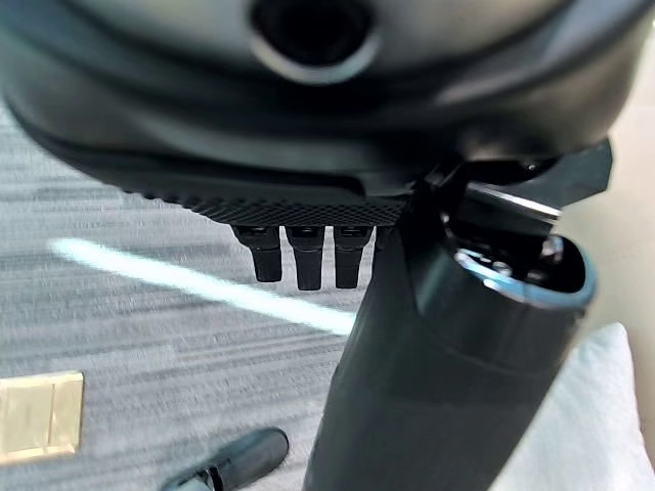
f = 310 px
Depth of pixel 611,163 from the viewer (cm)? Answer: About 7.0 centimeters from the camera.
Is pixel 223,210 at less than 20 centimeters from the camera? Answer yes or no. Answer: Yes.
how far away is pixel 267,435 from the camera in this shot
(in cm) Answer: Around 52.0 centimeters.
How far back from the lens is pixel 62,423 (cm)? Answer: 48.4 centimeters.
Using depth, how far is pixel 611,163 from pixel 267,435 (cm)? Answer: They're about 58.2 centimeters apart.
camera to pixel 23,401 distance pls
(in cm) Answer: 48.2 centimeters.
